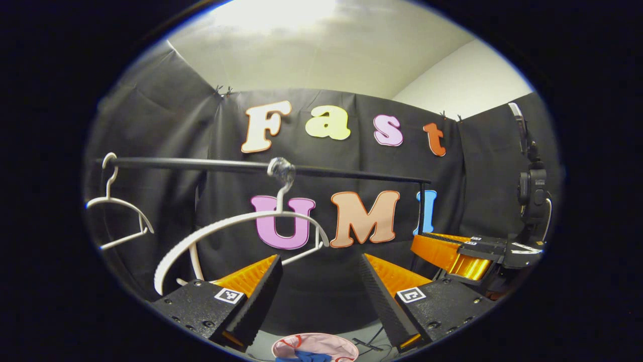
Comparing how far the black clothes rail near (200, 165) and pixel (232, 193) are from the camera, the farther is pixel (232, 193).
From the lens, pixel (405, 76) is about 132.4 centimetres away.
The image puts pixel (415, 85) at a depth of 134.1 centimetres.
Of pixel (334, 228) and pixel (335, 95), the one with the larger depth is pixel (335, 95).
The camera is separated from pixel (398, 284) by 8.5 centimetres.
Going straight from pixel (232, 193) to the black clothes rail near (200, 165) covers 56.7 centimetres.
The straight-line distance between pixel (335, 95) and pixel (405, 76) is 141.2 centimetres.
